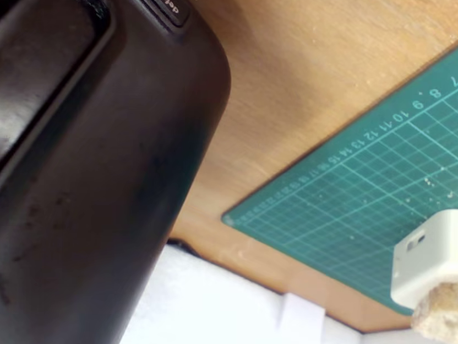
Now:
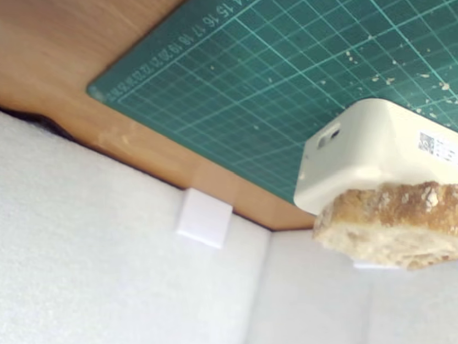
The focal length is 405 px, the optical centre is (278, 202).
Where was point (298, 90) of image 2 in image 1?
[387, 207]
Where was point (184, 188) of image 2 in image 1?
[282, 293]
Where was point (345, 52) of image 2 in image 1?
[424, 178]
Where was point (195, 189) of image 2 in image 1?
[292, 294]
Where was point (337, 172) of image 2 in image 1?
[428, 268]
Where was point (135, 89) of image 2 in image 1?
[259, 215]
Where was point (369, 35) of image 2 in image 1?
[441, 167]
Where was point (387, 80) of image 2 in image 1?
out of view
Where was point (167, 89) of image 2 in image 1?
[283, 213]
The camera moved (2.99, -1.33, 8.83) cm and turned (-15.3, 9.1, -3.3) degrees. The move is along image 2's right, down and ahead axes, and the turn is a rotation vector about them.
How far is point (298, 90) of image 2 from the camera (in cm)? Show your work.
In image 1: (387, 207)
Lens distortion: small
Without the rotation = (387, 207) rotated by (15.3, -9.1, 3.3) degrees = (325, 102)
Shift in x = 325 - 298 = 27 px
Pixels from centre = 325 - 278 = 47 px
Depth = (focal length × move right - pixels from centre × move ahead) / shift = (405 × 2.99 - 47 × 8.83) / 27 = (1210.95 - 415.01) / 27 = 795.94 / 27 = 29.5 cm
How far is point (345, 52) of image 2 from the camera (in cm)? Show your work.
In image 1: (424, 178)
Lens distortion: small
Without the rotation = (424, 178) rotated by (15.3, -9.1, 3.3) degrees = (364, 75)
Shift in y = 75 - 52 = 23 px
Pixels from centre = 75 - 202 = -127 px
Depth = (focal length × move down - pixels from centre × move ahead) / shift = (405 × (-1.33) - (-127) × 8.83) / 23 = (-538.65 - (-1121.41)) / 23 = 582.76 / 23 = 25.3 cm
